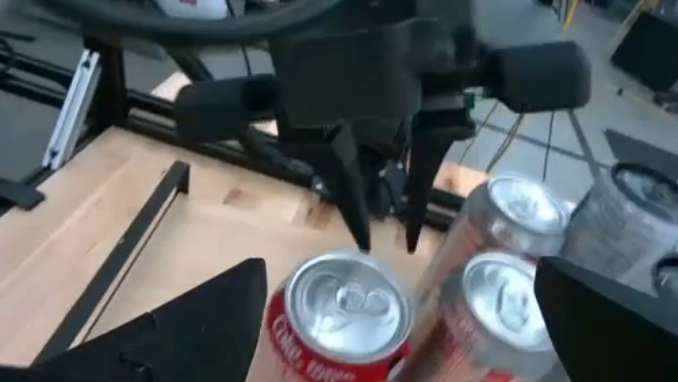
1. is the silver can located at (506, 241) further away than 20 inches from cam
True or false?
false
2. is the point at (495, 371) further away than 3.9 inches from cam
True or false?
true
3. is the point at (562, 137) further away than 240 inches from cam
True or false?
false
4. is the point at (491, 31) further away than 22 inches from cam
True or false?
true
